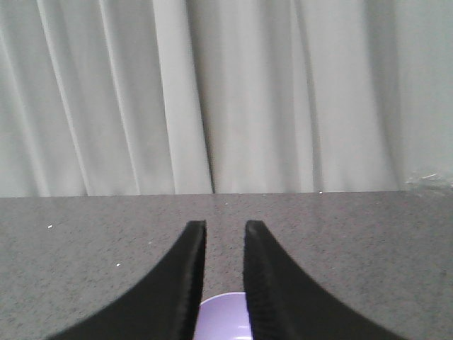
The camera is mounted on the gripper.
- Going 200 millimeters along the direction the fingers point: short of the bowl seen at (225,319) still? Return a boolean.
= true
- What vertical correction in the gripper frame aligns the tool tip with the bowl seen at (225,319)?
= 273 millimeters down
